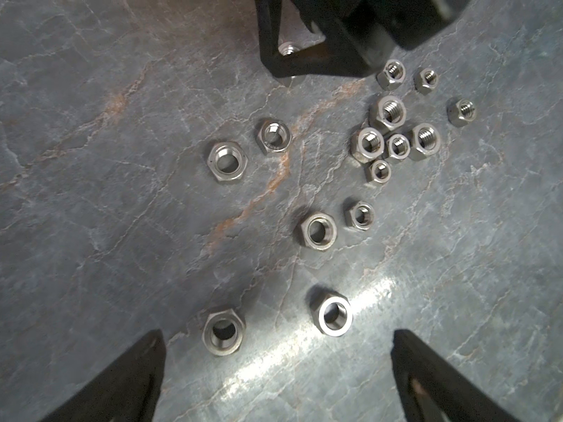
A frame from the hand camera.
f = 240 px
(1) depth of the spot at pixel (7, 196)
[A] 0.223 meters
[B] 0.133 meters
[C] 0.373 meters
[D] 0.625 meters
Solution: [B]
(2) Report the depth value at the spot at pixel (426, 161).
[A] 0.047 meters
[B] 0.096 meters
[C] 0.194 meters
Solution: [C]
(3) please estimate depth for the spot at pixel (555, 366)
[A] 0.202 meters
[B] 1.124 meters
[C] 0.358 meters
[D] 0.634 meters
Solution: [A]
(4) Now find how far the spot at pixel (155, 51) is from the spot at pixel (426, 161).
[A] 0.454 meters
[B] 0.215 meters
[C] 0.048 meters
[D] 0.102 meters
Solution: [B]
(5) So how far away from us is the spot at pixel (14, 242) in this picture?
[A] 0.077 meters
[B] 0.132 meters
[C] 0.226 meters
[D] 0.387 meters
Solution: [B]
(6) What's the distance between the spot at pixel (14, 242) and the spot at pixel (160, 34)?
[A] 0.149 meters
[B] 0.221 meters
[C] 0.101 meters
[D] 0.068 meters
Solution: [A]
